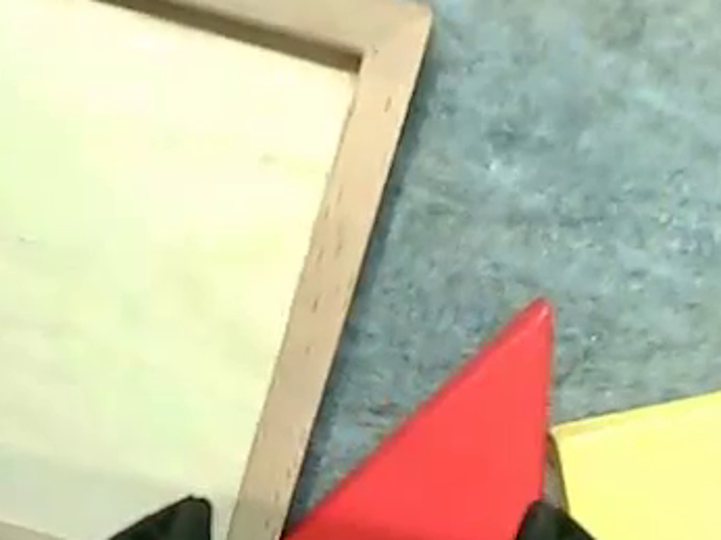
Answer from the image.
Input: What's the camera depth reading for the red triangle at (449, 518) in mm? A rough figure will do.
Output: 168
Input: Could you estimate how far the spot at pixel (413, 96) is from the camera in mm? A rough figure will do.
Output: 170
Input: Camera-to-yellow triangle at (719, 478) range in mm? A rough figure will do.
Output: 172
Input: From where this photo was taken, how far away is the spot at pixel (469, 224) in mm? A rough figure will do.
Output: 173
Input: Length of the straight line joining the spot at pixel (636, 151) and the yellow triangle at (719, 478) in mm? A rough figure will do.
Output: 60
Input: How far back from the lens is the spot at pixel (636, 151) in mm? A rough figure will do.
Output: 173
